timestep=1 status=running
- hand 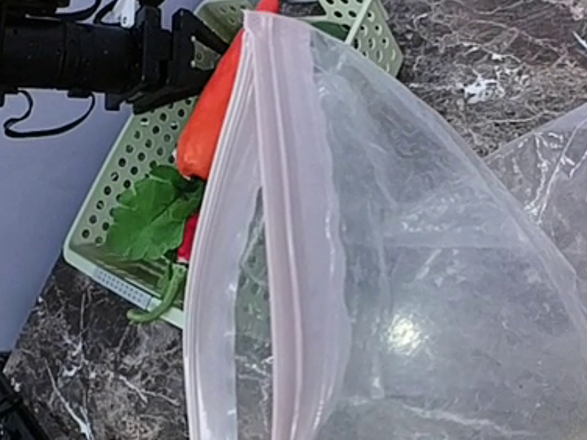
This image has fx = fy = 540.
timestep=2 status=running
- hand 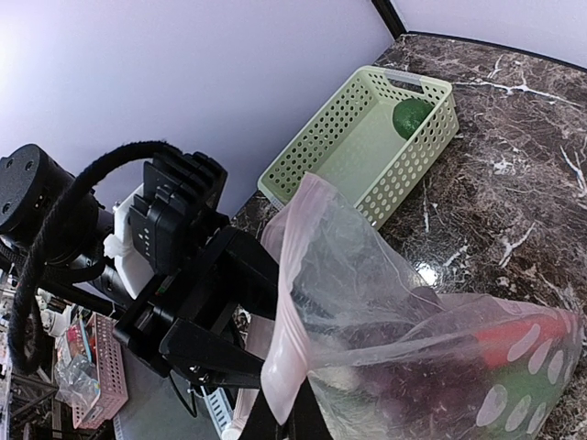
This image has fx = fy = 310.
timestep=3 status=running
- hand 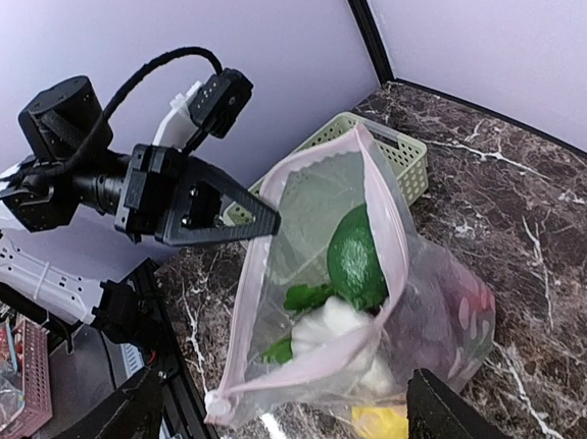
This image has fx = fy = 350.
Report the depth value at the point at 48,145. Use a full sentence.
The z-distance from the camera to the point at 48,145 is 0.235 m.
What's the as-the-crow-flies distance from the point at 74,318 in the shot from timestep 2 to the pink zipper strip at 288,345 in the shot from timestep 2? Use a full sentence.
The vector from the point at 74,318 in the shot from timestep 2 to the pink zipper strip at 288,345 in the shot from timestep 2 has a length of 1.349 m.
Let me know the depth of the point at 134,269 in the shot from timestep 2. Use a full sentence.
The distance between the camera and the point at 134,269 in the shot from timestep 2 comes out to 0.143 m.
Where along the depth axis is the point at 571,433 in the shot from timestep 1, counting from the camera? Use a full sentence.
From the look of it, the point at 571,433 in the shot from timestep 1 is 0.249 m from the camera.
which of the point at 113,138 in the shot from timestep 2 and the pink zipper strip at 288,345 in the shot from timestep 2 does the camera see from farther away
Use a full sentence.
Of the point at 113,138 in the shot from timestep 2 and the pink zipper strip at 288,345 in the shot from timestep 2, the one sitting further away is the point at 113,138 in the shot from timestep 2.
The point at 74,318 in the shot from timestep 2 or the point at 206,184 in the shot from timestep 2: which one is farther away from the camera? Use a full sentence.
Between the point at 74,318 in the shot from timestep 2 and the point at 206,184 in the shot from timestep 2, the object deeper in the scene is the point at 74,318 in the shot from timestep 2.
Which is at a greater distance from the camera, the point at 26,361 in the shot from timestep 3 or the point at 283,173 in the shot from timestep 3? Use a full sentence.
Comparing the point at 283,173 in the shot from timestep 3 and the point at 26,361 in the shot from timestep 3, the more distant object is the point at 26,361 in the shot from timestep 3.
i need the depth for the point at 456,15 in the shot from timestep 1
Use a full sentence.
The point at 456,15 in the shot from timestep 1 appears at a camera distance of 0.441 m.
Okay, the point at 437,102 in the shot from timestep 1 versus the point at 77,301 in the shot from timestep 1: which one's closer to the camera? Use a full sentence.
Between the point at 437,102 in the shot from timestep 1 and the point at 77,301 in the shot from timestep 1, the one closer to the camera is the point at 437,102 in the shot from timestep 1.
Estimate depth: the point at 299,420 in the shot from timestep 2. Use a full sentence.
The distance between the lens and the point at 299,420 in the shot from timestep 2 is 0.063 m.
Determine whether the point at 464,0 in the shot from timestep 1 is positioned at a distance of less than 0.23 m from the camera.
Nope
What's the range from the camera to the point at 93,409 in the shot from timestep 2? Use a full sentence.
From where the picture was taken, the point at 93,409 in the shot from timestep 2 is about 0.562 m away.
